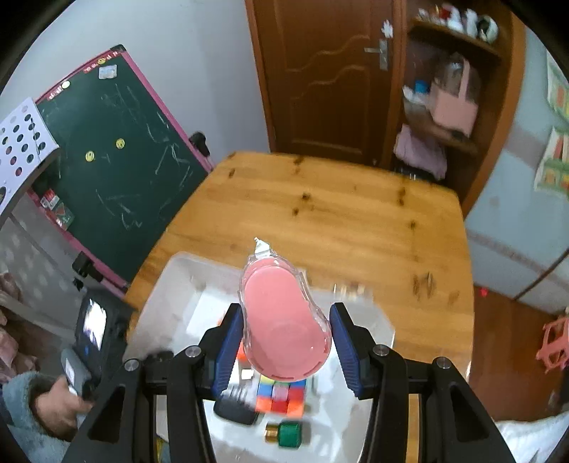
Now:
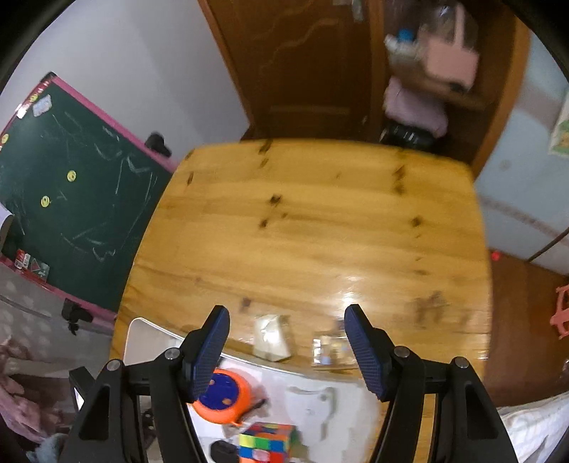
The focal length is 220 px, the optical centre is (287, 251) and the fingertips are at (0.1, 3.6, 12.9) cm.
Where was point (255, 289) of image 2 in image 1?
[284, 255]
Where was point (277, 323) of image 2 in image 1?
[305, 274]
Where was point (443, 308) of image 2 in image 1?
[434, 287]
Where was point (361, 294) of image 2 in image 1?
[368, 267]
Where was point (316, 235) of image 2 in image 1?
[336, 225]
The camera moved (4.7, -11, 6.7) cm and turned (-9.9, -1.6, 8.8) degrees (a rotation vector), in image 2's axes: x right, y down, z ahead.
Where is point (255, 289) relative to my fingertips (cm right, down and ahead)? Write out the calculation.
Same point in image 1: (284, 255)
Lens distortion: small
Corrected for the turn = (284, 255) rotated by (9.9, 1.6, -8.8) degrees = (288, 217)
Shift in y = 217 - 289 = -72 px
Pixels from centre = 217 - 251 = -34 px
Depth = (focal length * move down - pixels from centre * move ahead) / shift = (220 * (-11) - (-34) * 6.7) / (-72) = (-2420 - (-227.8)) / (-72) = -2192.2 / (-72) = 30.4 cm
Right of the camera: about -4.6 cm
Down from the camera: about 5.4 cm
From the fingertips = (right, down, depth) - fingertips = (-4.6, 5.4, 30.4) - (0.1, 3.6, 12.9) = (-4.7, 1.8, 17.5) cm
Between the fingers? no
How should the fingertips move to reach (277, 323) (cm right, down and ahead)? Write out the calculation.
Same point in image 1: (305, 274)
Lens distortion: small
Corrected for the turn = (305, 274) rotated by (9.9, 1.6, -8.8) degrees = (312, 233)
Shift in y = 233 - 323 = -90 px
Pixels from centre = 233 - 251 = -18 px
Depth = (focal length * move down - pixels from centre * move ahead) / shift = (220 * (-11) - (-18) * 6.7) / (-90) = (-2420 - (-120.6)) / (-90) = -2299.4 / (-90) = 25.5 cm
Right of the camera: about -1.3 cm
Down from the camera: about 8.7 cm
From the fingertips = (right, down, depth) - fingertips = (-1.3, 8.7, 25.5) - (0.1, 3.6, 12.9) = (-1.4, 5.1, 12.6) cm
Between the fingers? no
